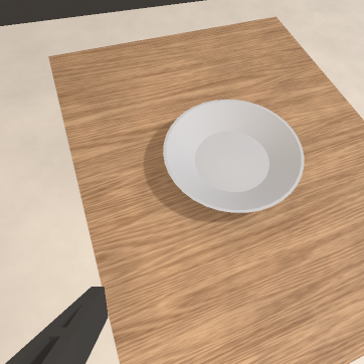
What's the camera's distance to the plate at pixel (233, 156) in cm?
31.6 cm

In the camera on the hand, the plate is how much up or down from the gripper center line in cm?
up by 1.4 cm

